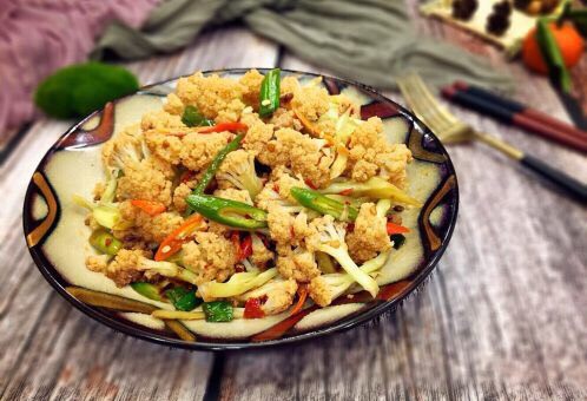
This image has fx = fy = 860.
the orange fruit depth value: 78 cm
range to the sliced green pepper near 228,211: 49 cm
lens-to-stir-fried cauliflower dish distance: 50 cm
depth to point 226,225: 49 cm
front-most of point 179,139, point 469,228: point 179,139
point 538,52 observed depth: 79 cm
